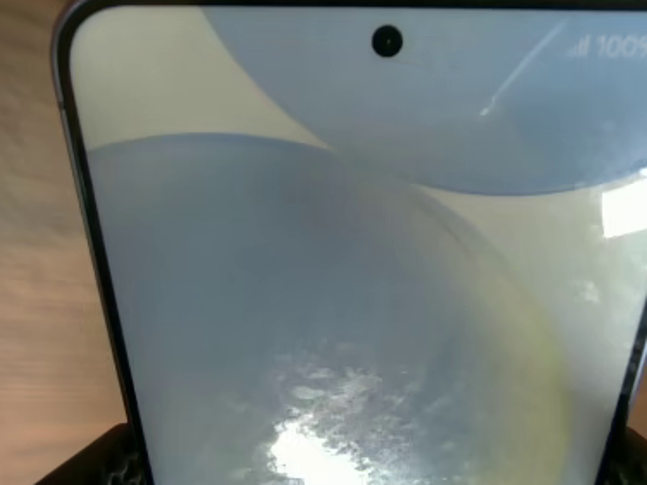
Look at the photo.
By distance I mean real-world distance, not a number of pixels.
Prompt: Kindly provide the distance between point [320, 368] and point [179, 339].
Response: Approx. 20mm

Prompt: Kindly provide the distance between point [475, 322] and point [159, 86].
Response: Approx. 50mm

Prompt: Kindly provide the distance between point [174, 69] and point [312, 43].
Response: Approx. 16mm

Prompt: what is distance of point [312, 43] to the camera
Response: Approx. 63mm

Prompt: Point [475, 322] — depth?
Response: Approx. 75mm

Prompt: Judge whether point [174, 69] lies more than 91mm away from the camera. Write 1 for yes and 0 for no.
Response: 0

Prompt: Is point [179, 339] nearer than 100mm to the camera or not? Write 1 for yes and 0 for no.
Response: 1

